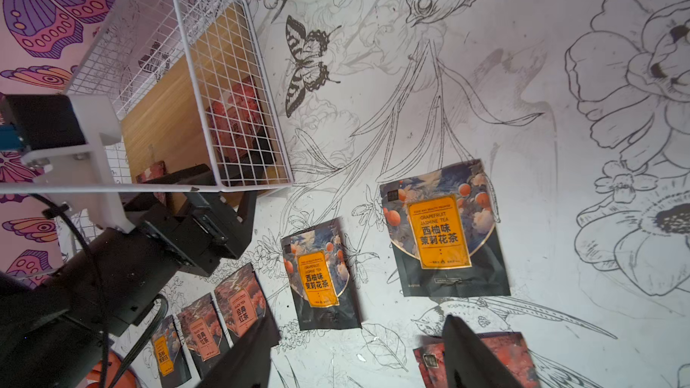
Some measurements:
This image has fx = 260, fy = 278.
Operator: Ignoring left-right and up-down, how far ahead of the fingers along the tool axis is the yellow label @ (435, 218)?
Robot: 10.3 cm
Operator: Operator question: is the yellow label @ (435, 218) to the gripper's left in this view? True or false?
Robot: false
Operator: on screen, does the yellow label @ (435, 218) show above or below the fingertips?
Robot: above
